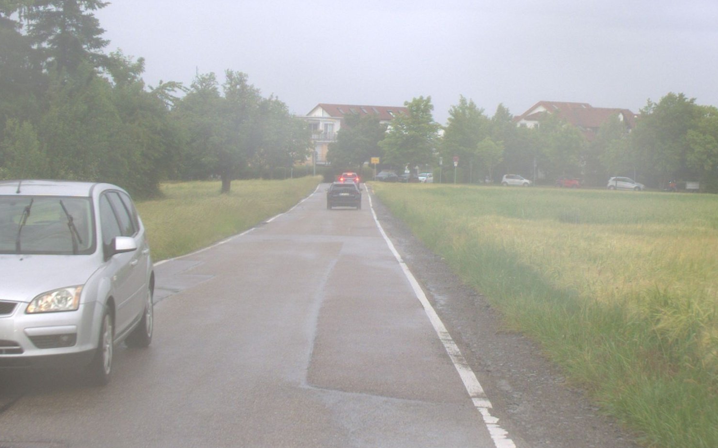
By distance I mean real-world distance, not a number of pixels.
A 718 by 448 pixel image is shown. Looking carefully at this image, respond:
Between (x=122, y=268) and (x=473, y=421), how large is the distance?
3324mm

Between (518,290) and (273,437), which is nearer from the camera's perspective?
(273,437)

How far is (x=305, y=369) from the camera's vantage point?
13.4 m

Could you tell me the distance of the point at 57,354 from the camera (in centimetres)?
1195

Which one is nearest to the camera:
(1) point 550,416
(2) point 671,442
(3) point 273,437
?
(2) point 671,442

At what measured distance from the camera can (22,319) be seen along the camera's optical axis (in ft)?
38.8

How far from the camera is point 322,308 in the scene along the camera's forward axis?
1934cm

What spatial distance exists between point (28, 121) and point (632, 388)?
61055 mm

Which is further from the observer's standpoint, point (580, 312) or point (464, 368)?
point (580, 312)

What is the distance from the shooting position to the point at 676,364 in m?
11.8

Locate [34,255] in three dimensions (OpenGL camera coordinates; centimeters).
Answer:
(-236, -23, -1205)

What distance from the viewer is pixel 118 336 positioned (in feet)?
40.0

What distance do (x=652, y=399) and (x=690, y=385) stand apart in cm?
25

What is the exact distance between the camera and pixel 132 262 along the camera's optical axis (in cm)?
1317

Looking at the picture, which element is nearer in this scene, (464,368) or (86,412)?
(86,412)

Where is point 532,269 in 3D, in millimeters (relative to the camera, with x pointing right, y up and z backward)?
(2313, -595, -22056)

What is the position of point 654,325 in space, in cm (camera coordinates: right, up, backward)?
(243, -83, -1359)

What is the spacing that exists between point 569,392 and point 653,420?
270 centimetres

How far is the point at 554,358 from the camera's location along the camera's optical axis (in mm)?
13809

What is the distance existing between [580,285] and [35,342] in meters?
7.35

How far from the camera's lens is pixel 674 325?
40.6 ft

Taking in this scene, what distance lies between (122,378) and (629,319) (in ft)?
15.6

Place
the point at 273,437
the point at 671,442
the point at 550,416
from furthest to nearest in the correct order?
the point at 550,416 → the point at 273,437 → the point at 671,442
